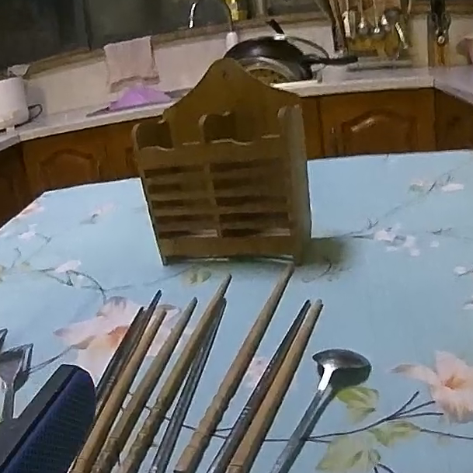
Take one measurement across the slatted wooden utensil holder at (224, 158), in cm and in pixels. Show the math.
Physical size ≈ 18.3 cm
Edges: (213, 63), (228, 257)
Size in pixels = √((228 - 213)² + (257 - 63)²) = 195 px
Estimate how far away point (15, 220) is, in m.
0.629
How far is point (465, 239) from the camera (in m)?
0.410
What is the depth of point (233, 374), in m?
0.284
